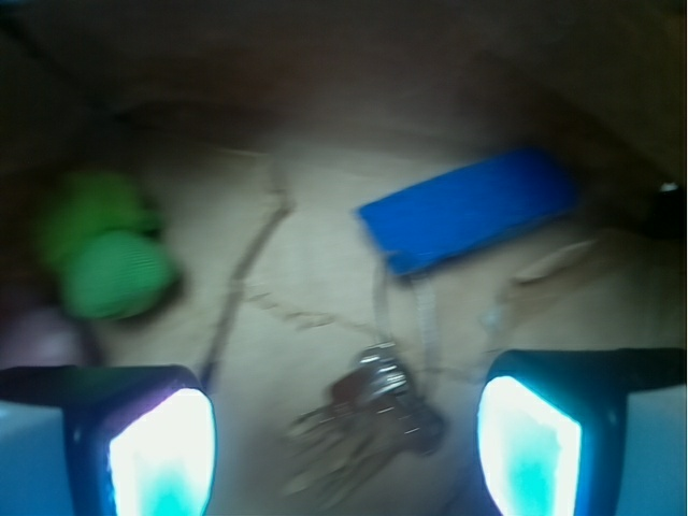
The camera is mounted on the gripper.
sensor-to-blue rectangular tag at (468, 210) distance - 0.120 m
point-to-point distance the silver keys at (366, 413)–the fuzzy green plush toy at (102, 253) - 0.111 m
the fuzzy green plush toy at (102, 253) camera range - 0.124 m
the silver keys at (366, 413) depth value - 0.128 m
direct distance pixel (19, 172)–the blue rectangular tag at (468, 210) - 0.175 m
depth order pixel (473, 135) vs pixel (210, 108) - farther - pixel (210, 108)
